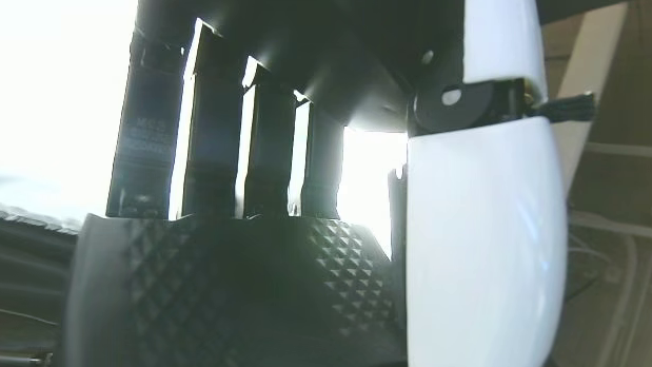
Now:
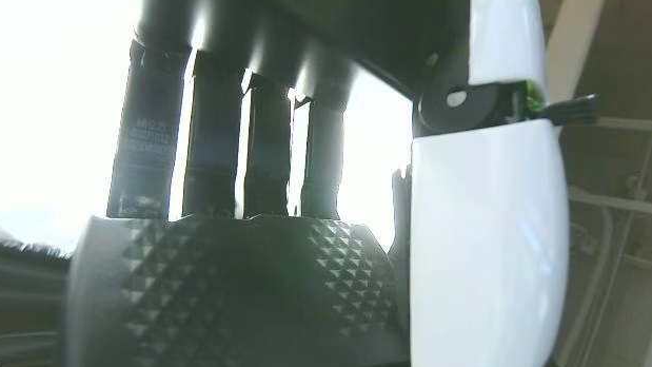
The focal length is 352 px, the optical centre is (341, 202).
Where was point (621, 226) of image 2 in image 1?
[647, 256]
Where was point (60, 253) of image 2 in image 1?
hidden
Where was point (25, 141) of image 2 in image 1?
[104, 152]
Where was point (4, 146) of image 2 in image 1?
[88, 154]
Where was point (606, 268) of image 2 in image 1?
[631, 298]
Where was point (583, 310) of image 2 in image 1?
[608, 342]
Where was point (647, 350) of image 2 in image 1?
out of view
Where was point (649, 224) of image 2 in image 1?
out of view
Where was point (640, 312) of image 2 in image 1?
out of view
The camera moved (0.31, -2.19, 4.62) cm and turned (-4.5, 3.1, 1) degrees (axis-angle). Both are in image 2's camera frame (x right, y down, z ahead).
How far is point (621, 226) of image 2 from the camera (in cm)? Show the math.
In image 1: (647, 256)
Lens distortion: too large to triangulate
Estimated depth: about 180.7 cm
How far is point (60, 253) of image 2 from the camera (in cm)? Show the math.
In image 1: hidden, so can't triangulate
Estimated depth: about 32.2 cm
